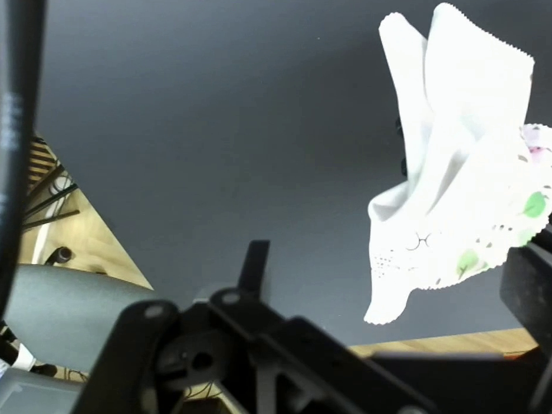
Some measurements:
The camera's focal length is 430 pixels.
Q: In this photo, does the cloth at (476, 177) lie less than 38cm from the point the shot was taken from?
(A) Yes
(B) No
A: (A) Yes
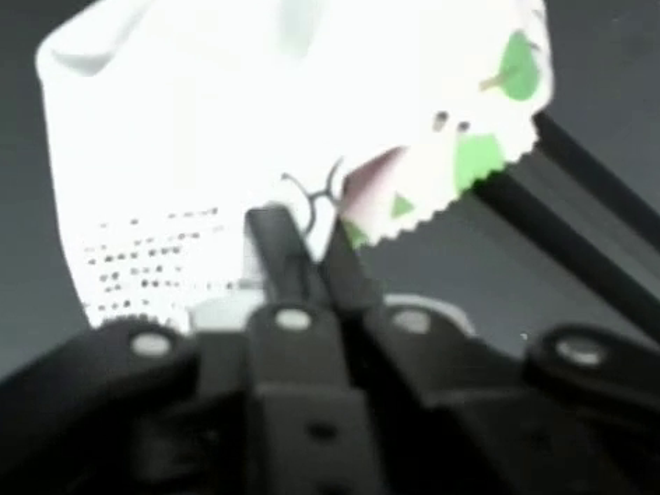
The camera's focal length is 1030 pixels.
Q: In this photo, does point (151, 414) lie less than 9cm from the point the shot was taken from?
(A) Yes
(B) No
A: (B) No
